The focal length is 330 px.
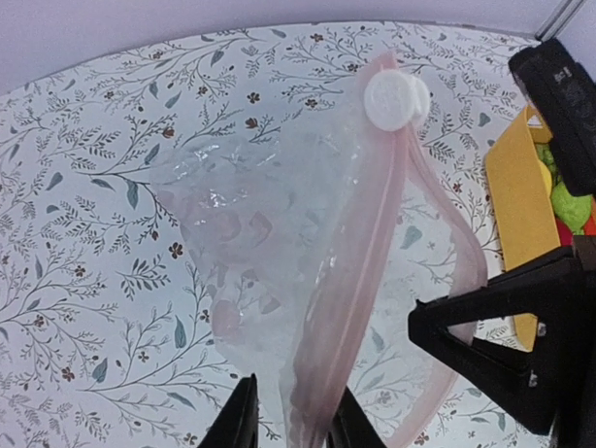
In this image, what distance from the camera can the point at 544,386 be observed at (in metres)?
0.086

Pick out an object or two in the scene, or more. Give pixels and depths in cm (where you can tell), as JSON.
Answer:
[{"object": "white slider", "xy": [396, 96]}, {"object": "yellow basket", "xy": [517, 209], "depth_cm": 31.5}]

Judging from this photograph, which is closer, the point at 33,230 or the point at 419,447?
the point at 419,447

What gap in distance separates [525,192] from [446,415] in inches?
10.34

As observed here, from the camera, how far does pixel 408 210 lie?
0.372 meters

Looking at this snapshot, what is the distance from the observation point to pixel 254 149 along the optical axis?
1.249 ft

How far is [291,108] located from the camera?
1.309ft

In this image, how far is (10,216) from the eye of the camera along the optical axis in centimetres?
34.0

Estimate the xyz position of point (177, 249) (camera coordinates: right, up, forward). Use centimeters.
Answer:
(-13.2, -2.8, 34.5)

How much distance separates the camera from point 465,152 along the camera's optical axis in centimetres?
39.9

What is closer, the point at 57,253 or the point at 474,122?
the point at 57,253

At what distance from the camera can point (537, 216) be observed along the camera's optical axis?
0.279 meters

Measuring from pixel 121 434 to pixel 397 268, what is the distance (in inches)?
14.45

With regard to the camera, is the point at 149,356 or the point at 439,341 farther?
the point at 149,356

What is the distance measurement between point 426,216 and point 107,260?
37.6cm

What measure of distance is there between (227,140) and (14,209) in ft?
1.061

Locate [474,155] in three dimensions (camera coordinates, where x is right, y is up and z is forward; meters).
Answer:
(0.238, 0.091, 0.398)

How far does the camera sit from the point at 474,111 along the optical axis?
0.419m
